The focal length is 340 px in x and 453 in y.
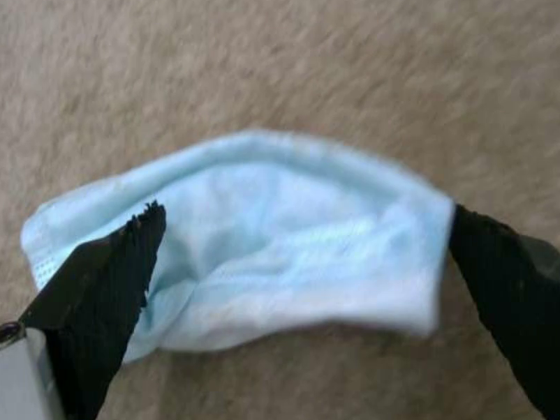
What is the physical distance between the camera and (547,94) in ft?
0.42

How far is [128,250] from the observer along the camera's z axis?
0.331 ft

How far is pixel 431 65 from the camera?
139 mm

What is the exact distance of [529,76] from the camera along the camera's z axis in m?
0.13

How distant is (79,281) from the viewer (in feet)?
0.27

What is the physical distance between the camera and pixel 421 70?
0.14m

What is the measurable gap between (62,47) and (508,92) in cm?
21.2

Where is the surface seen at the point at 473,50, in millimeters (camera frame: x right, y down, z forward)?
(79, -49, 138)

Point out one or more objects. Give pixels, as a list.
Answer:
- crumpled blue mask [291,246]

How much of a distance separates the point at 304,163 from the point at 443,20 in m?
0.08

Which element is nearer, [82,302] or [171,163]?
[82,302]

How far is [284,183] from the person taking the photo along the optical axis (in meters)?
0.13

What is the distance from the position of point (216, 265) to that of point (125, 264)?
0.04 metres

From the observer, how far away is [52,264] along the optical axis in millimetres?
133

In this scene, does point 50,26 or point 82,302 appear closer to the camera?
point 82,302

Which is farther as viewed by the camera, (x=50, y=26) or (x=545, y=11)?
(x=50, y=26)

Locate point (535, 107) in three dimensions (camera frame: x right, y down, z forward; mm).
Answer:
(95, -28, 126)

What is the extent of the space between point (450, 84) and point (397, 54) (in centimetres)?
2.3
